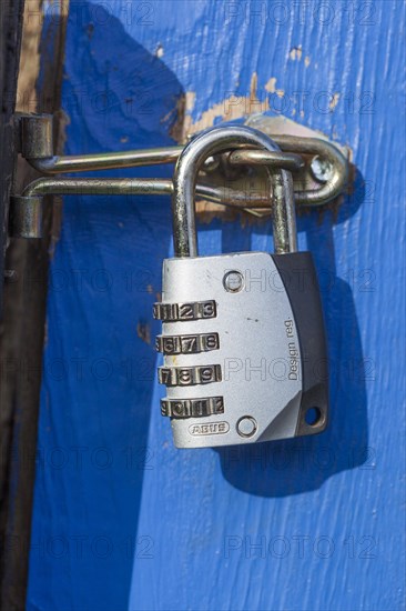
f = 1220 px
Prompt: Find the distance between the number dial at (188, 343) and the camera.
[A] 21.7 centimeters [B] 34.7 centimeters [C] 55.6 centimeters [D] 89.0 centimeters
Response: [B] 34.7 centimeters

Prompt: At what distance from the camera does the padlock at (241, 321) appear?
[A] 35.1 centimeters [B] 18.2 centimeters
Response: [A] 35.1 centimeters

Prompt: What's the camera depth reading for the metal shackle at (190, 179)?
[A] 35.3 centimeters [B] 17.3 centimeters
Response: [A] 35.3 centimeters

